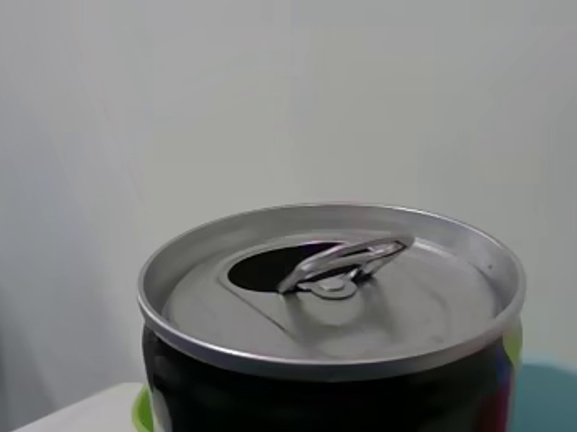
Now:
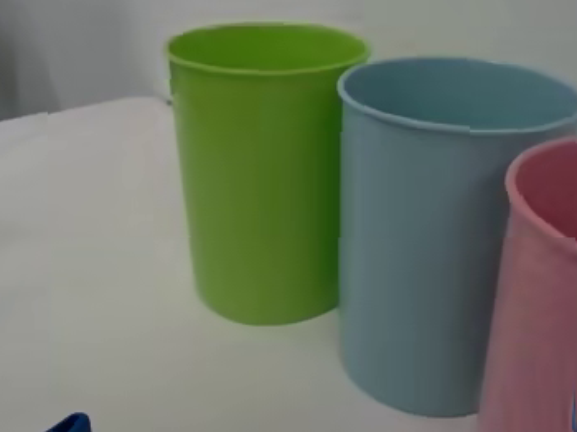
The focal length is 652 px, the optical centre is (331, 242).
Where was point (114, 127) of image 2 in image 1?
out of view
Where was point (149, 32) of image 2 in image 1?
[129, 318]
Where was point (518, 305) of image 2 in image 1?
out of view
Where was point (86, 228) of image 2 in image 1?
out of view
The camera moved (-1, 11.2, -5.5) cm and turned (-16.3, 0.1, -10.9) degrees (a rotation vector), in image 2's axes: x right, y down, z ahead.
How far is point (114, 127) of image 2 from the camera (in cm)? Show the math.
In image 1: out of view, so can't triangulate
Depth: about 97.1 cm
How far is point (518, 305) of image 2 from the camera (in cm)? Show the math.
In image 1: out of view, so can't triangulate
Depth: about 29.3 cm
